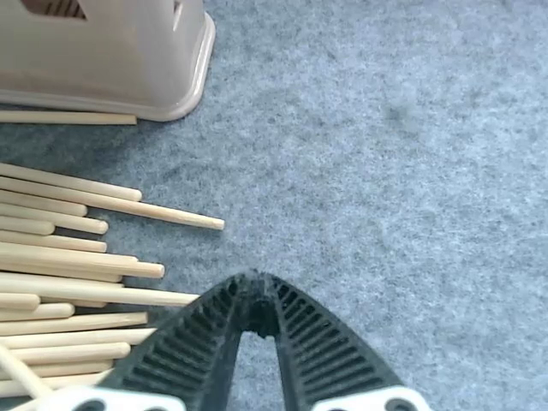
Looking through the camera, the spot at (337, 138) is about 18.6 cm away.
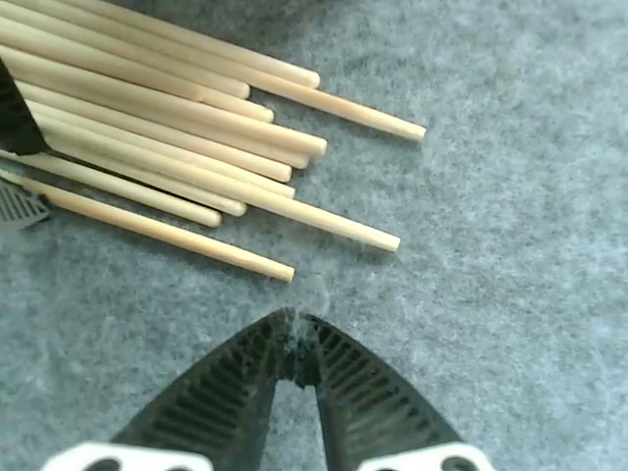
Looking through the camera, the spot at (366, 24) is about 15.3 cm away.
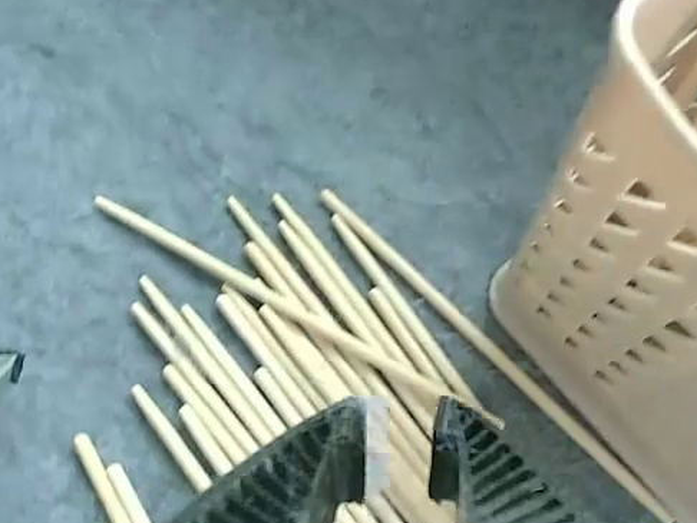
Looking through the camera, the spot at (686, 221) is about 14.0 cm away.
